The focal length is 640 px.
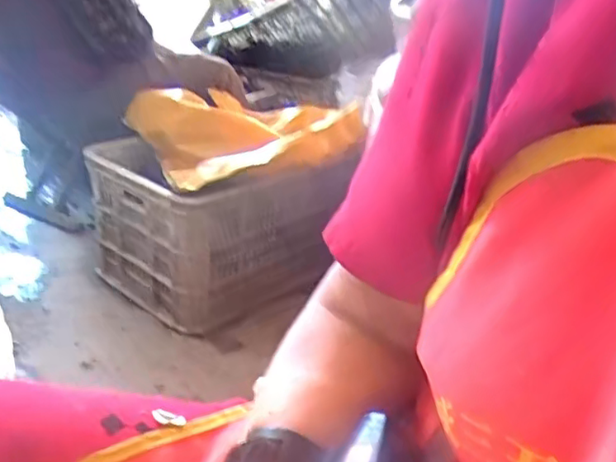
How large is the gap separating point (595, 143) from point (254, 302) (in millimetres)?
1109

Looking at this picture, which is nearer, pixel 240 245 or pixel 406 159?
pixel 406 159

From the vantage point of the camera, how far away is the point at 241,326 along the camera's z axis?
1.269 m

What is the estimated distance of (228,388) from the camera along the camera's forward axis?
129.8 cm

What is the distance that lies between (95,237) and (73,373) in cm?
43.9

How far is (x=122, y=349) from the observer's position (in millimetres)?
1259

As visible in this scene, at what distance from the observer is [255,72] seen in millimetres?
1645

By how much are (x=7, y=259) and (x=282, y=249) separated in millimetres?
703

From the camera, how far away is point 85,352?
121.6 centimetres

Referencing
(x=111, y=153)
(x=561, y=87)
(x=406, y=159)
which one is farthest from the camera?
(x=111, y=153)

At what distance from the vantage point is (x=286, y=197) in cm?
118.9

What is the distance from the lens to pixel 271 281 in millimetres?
1271

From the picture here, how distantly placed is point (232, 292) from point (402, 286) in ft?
3.139

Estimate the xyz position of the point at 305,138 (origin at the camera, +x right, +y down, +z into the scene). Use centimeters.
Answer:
(-0.4, -16.5, 113.8)

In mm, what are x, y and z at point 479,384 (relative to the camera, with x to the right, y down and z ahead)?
(60, 53, 222)

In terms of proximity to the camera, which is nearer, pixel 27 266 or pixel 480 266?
pixel 480 266

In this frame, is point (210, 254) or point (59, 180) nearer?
point (210, 254)

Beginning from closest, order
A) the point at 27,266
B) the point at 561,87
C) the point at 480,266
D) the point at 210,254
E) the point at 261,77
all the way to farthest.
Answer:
the point at 561,87 → the point at 480,266 → the point at 210,254 → the point at 27,266 → the point at 261,77

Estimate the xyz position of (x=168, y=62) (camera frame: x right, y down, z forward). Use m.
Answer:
(-0.396, -0.480, 1.817)

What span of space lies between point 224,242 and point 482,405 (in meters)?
0.977

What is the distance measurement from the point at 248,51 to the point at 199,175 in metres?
0.578

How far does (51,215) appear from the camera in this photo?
66.62 inches

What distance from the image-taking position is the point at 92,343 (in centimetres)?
124.9
